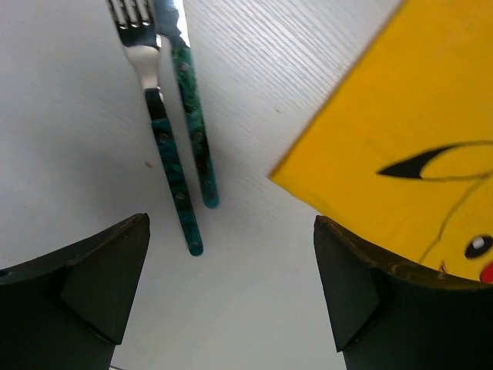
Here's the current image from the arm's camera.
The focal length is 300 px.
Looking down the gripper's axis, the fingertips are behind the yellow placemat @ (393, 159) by 9.0cm.
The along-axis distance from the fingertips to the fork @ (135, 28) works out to 11.0cm.
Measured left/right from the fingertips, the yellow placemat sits 12.7cm right.
